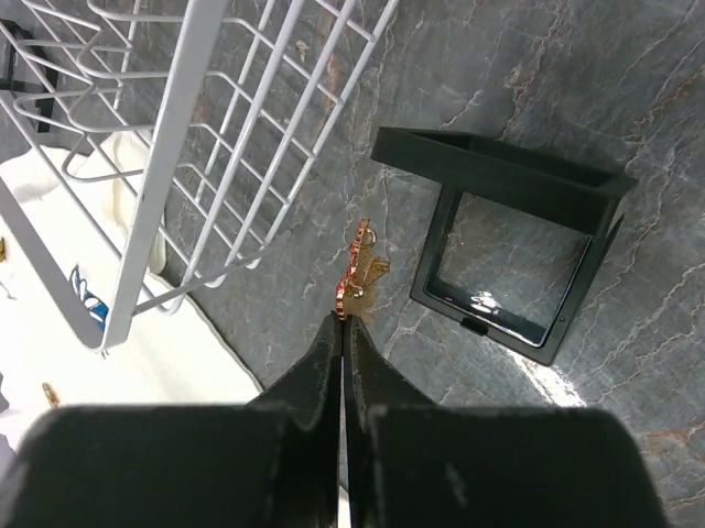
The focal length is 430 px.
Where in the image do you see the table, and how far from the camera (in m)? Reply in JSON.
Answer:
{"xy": [617, 88], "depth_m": 0.151}

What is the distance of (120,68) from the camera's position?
0.330 metres

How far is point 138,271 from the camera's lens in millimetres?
155

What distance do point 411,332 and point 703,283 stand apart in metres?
0.122

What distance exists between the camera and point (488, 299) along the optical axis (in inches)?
7.53

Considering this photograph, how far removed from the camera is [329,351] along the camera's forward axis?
0.351ft

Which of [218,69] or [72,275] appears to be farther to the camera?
[72,275]

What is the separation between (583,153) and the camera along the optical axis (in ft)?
0.530

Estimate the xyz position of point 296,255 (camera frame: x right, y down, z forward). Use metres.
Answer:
(-0.032, -0.006, 0.259)

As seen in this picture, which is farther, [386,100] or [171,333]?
[171,333]

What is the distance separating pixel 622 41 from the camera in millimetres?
148

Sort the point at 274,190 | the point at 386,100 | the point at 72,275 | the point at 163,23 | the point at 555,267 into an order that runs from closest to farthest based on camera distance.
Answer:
the point at 555,267 < the point at 386,100 < the point at 274,190 < the point at 163,23 < the point at 72,275

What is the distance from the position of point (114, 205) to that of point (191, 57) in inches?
11.32

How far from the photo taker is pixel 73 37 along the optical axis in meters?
0.364

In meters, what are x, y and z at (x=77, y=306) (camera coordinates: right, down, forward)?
(-0.124, 0.019, 0.193)

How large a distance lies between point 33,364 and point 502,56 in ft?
2.238

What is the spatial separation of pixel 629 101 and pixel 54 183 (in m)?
0.454

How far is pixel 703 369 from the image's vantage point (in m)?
0.154

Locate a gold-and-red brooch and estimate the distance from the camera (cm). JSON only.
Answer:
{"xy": [355, 273], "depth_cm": 14.7}
